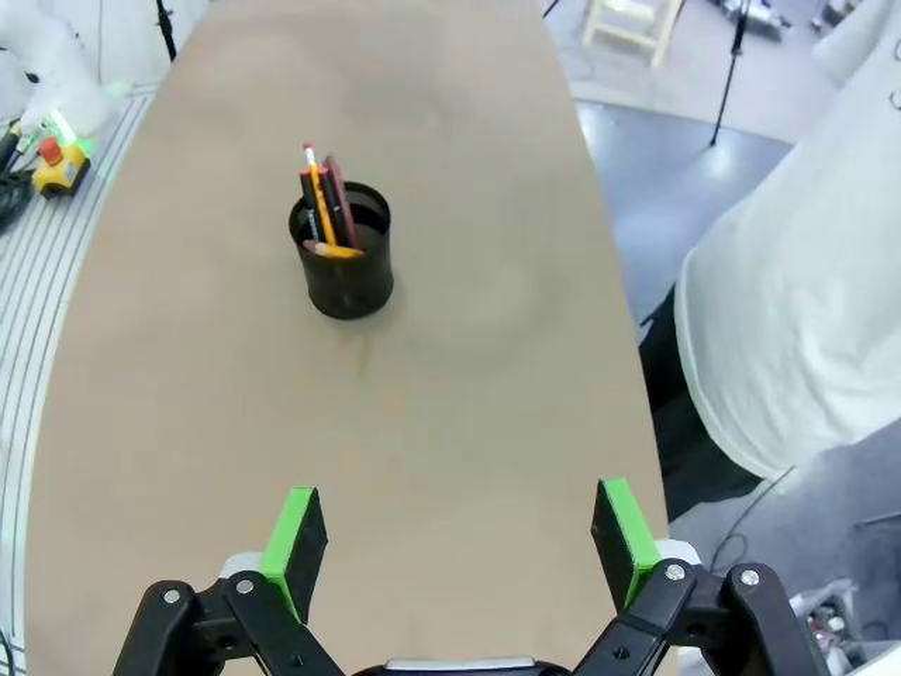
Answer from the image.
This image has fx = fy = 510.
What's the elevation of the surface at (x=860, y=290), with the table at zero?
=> 151 millimeters
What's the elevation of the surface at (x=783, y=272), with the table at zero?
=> 83 millimeters
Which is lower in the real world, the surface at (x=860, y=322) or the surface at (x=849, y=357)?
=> the surface at (x=849, y=357)
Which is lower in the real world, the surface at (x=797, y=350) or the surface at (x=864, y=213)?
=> the surface at (x=797, y=350)
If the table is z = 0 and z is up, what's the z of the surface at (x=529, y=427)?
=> 0 millimeters
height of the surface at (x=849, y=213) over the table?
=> 183 millimeters
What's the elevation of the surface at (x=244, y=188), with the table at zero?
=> 0 millimeters
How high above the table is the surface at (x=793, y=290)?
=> 85 millimeters
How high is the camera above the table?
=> 416 millimeters
